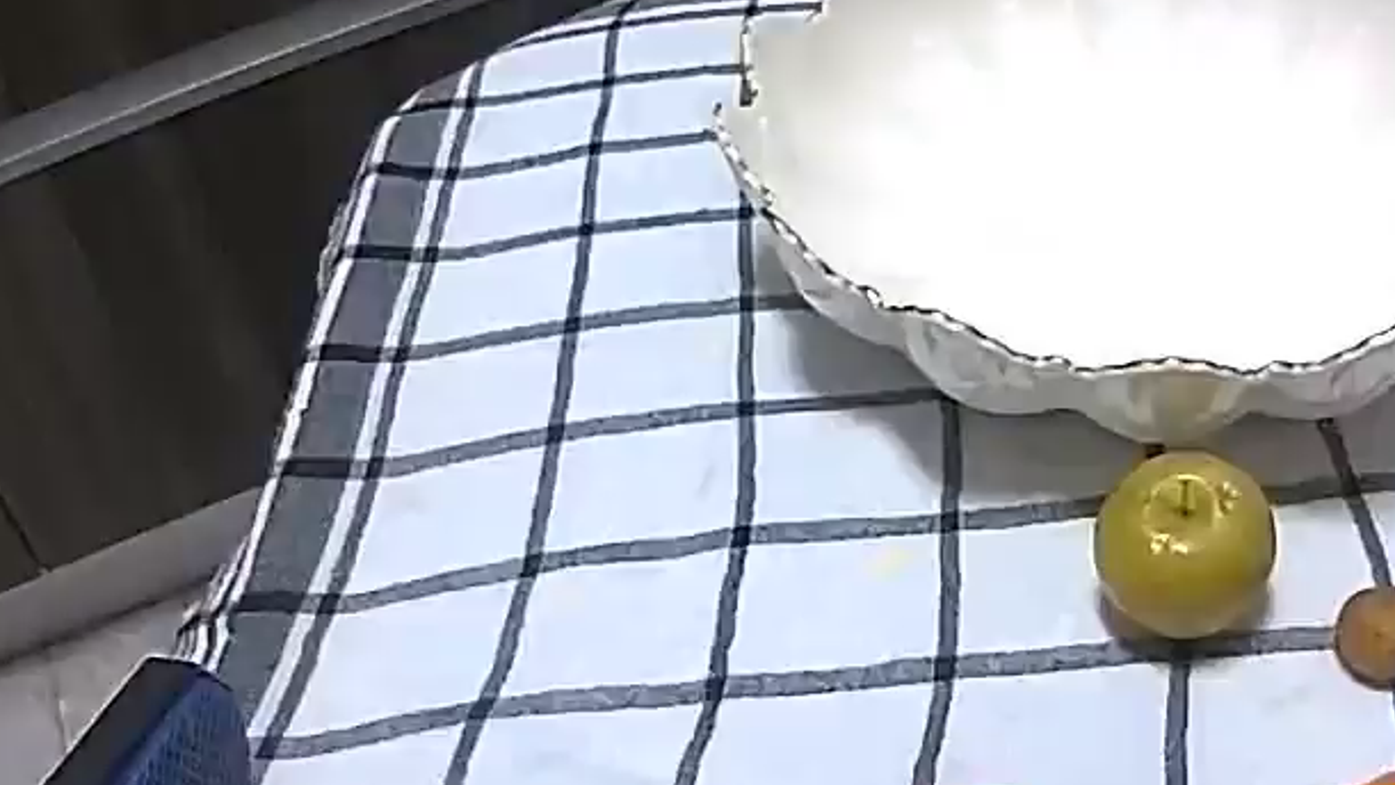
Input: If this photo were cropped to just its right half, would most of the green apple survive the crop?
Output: yes
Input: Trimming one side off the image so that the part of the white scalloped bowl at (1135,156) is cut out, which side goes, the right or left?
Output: right
